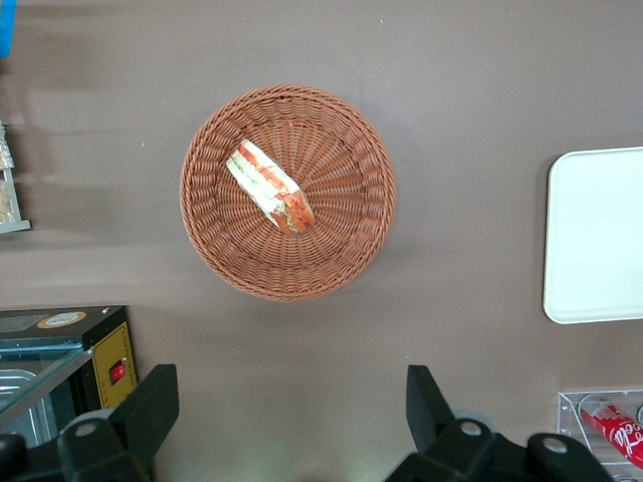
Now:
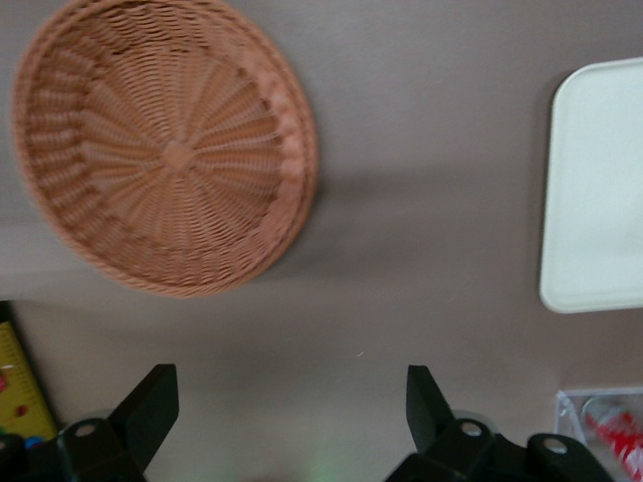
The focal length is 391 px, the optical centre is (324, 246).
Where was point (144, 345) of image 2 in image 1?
[231, 347]
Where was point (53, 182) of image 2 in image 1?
[198, 210]
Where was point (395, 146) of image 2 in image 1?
[442, 197]
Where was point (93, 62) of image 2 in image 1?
[240, 130]
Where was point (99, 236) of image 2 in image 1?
[223, 252]
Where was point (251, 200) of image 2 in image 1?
[338, 231]
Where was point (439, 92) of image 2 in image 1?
[474, 163]
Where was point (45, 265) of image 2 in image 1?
[164, 277]
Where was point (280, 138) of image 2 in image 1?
[365, 188]
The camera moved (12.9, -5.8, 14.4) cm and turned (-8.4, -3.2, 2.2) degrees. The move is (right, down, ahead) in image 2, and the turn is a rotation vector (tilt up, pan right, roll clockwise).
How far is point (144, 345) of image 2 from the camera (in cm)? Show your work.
Match in image 1: (231, 347)
Lens distortion: small
Without the rotation = (231, 347) rotated by (8.4, 3.2, -2.2) degrees = (259, 290)
Disparity in x = 259 - 144 = 115 px
Pixels from centre = 259 - 324 = -65 px
Depth = (focal length * move right - pixels from centre * move ahead) / disparity = (391 * 12.9 - (-65) * 14.4) / 115 = (5043.9 - (-936)) / 115 = 5979.9 / 115 = 52.0 cm
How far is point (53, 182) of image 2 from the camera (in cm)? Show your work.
Match in image 1: (198, 210)
Lens distortion: small
Without the rotation = (198, 210) rotated by (8.4, 3.2, -2.2) degrees = (217, 157)
Disparity in x = 217 - 53 = 164 px
Pixels from centre = 217 - 324 = -107 px
Depth = (focal length * move right - pixels from centre * move ahead) / disparity = (391 * 12.9 - (-107) * 14.4) / 164 = (5043.9 - (-1540.8)) / 164 = 6584.7 / 164 = 40.2 cm
